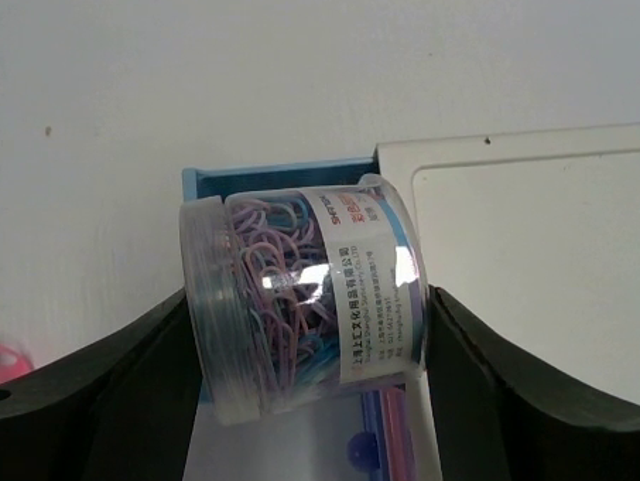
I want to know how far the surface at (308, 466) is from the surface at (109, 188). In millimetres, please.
Roughly 202 millimetres
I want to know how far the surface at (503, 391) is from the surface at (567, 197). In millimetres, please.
Roughly 116 millimetres
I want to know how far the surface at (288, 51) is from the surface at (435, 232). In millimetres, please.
Roughly 231 millimetres
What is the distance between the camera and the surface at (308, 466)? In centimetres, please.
Roughly 31.0 centimetres
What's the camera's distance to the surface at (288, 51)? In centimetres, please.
Roughly 36.2 centimetres
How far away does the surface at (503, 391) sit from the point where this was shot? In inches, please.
Roughly 3.2 inches
